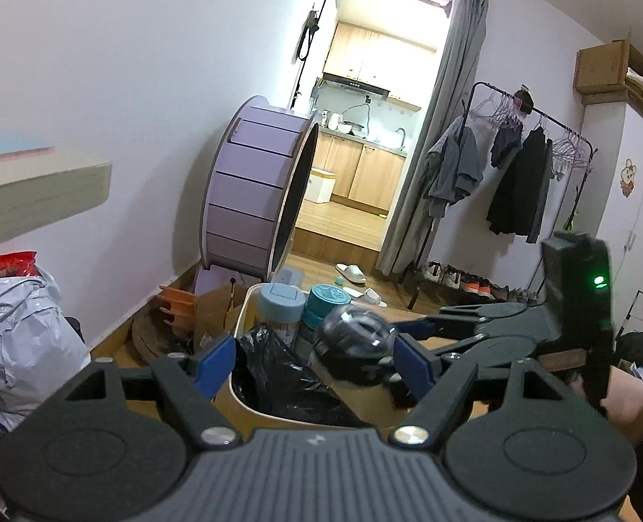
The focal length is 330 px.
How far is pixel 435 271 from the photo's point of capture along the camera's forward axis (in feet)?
6.411

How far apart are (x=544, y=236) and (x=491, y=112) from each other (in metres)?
0.988

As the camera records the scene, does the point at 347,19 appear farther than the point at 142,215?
Yes

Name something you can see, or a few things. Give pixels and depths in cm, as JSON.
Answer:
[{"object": "black bag", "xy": [284, 376], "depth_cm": 22.9}, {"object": "large purple wheel", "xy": [258, 191], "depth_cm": 106.8}, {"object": "gyro ball", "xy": [355, 341], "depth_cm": 22.1}]

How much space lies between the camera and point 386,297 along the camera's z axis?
6.429ft

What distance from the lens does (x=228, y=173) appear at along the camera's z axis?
1061mm

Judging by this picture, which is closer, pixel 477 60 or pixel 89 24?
pixel 89 24

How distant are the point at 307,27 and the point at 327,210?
166.0cm

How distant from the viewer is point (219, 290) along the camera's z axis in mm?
1056

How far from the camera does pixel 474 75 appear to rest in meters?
1.746

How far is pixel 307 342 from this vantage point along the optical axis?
337 mm

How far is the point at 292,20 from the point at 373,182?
2.142 metres

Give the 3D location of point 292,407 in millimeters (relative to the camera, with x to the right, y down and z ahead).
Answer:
(-20, 100, 210)

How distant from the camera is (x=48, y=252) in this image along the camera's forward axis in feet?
1.698

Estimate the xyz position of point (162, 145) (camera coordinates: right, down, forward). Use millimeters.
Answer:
(-481, -353, 877)

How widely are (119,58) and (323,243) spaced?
71.70 inches

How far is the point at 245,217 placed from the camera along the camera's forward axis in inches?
43.08
